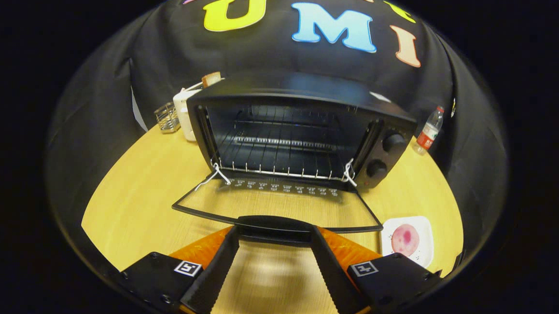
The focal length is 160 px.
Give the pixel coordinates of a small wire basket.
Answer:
(166, 118)

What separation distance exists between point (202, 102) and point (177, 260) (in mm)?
215

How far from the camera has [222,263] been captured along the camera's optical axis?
0.079m

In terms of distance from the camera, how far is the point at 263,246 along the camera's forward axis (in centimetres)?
20.5

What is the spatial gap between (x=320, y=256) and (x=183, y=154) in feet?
1.506

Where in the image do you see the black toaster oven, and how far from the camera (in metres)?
[303,91], 0.193 metres

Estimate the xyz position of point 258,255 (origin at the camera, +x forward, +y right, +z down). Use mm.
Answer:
(191, -32, 174)

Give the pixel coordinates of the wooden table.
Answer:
(134, 191)

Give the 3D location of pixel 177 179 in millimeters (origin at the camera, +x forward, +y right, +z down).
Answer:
(327, -258, 61)

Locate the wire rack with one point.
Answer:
(279, 152)

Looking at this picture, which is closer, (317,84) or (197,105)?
(197,105)

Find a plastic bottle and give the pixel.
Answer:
(428,131)

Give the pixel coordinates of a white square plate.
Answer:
(424, 229)

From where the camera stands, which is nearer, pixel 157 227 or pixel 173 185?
pixel 157 227

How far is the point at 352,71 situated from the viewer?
0.503 m

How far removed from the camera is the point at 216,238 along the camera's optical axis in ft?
0.345

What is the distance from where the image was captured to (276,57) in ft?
1.621

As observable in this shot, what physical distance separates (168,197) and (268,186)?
0.239 m

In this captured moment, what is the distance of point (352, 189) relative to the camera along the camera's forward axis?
29.3cm

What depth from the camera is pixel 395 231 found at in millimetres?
197

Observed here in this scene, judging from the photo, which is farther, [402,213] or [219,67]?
[219,67]

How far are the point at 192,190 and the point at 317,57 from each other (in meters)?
0.667

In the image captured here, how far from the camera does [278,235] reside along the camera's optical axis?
0.454 ft
